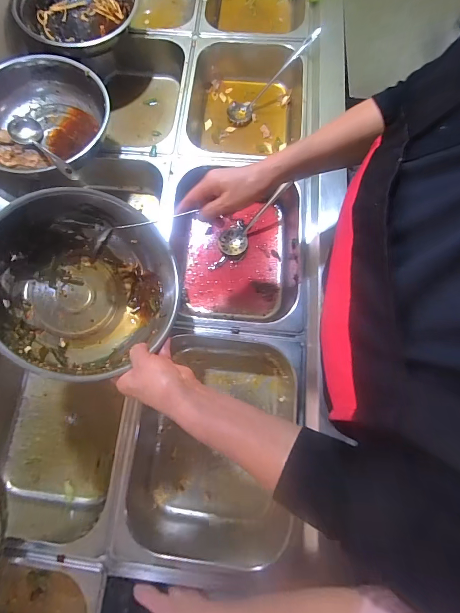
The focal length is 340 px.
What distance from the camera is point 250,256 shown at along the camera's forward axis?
0.706 metres

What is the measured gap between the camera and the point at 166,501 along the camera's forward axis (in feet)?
2.130

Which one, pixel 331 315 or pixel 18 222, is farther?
pixel 18 222

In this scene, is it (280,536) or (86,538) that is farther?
(280,536)

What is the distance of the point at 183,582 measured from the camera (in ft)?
1.819

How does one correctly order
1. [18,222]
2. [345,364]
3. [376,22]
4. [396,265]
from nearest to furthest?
[396,265] → [345,364] → [18,222] → [376,22]

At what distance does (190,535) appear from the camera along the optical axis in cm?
62.7

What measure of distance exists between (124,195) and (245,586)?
2.274ft

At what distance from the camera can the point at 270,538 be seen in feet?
2.064

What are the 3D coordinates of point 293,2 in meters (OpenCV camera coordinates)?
(0.184, -0.880, 0.813)

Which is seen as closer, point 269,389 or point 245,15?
point 269,389

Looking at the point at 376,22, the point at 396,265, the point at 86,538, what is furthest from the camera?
the point at 376,22

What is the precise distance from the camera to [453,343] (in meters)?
0.208

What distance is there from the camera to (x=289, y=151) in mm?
410

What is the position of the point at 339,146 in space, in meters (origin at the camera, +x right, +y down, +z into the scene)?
(0.142, -0.213, 0.407)

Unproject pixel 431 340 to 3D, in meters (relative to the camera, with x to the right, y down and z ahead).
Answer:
(0.125, 0.016, 0.222)

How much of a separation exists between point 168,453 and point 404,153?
60.2cm

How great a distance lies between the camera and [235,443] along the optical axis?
40.0cm

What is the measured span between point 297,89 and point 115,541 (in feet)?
3.039

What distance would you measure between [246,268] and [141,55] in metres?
0.580

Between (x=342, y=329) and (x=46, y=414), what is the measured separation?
23.74 inches

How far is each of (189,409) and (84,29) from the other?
2.789ft

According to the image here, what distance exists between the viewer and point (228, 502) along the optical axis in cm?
65.3
